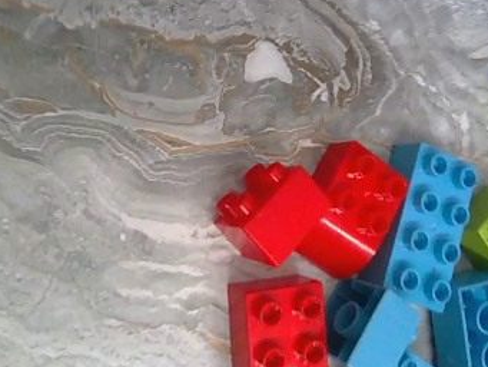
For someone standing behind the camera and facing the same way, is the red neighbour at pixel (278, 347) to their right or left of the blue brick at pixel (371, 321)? left
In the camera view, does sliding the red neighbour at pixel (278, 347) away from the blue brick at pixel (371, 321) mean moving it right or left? left
